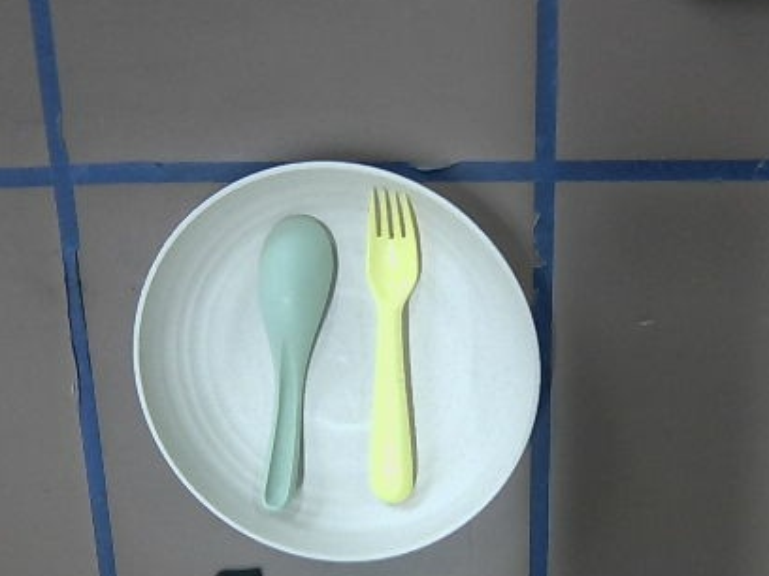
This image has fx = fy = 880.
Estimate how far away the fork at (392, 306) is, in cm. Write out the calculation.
True size ≈ 15.8 cm
Opposite edges: (392, 191), (392, 503)
Size in pixels = 503 - 191 = 312 px
Depth = focal length · true size / size in pixels = 880 · 15.8 / 312 = 44.6 cm
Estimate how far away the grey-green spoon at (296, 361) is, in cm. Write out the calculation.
True size ≈ 14.0 cm
Opposite edges: (296, 215), (296, 486)
Size in pixels = 486 - 215 = 271 px
Depth = focal length · true size / size in pixels = 880 · 14.0 / 271 = 45.5 cm
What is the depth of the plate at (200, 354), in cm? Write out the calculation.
True size ≈ 19.9 cm
Opposite edges: (134, 361), (538, 361)
Size in pixels = 538 - 134 = 404 px
Depth = focal length · true size / size in pixels = 880 · 19.9 / 404 = 43.3 cm
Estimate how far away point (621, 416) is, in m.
0.448
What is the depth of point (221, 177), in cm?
43.4
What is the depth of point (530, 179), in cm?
42.1
